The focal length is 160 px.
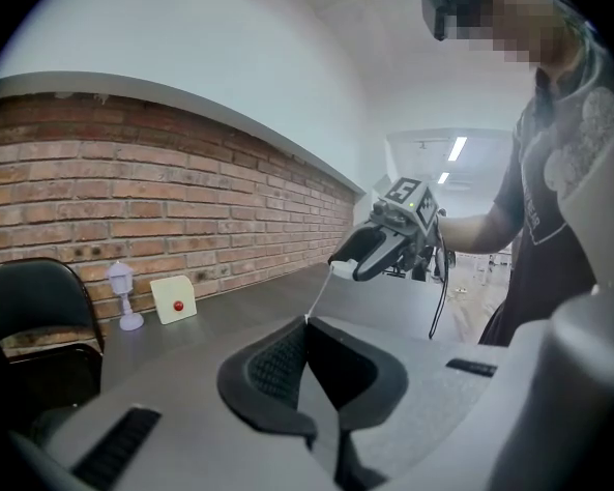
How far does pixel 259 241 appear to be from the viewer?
733 millimetres

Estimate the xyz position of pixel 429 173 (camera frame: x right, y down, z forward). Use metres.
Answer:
(2.808, -1.642, 2.852)

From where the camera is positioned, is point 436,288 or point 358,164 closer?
point 436,288

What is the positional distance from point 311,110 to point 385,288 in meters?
1.052

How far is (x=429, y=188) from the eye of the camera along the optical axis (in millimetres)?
199

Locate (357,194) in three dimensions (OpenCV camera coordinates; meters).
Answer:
(0.580, -0.585, 1.684)

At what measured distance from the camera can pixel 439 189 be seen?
3165 mm

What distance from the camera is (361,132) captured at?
1.407 m

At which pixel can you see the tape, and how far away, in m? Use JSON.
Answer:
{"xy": [342, 270], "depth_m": 0.228}

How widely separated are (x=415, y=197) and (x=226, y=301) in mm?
635

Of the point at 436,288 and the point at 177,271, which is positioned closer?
the point at 177,271

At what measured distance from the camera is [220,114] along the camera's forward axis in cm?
40.6

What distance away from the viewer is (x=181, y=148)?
399mm

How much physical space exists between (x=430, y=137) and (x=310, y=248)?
1.919 metres

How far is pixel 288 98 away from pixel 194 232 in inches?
28.74

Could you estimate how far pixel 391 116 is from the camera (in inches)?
53.85

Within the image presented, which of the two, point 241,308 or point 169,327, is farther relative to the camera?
point 241,308

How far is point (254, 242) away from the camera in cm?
70.7
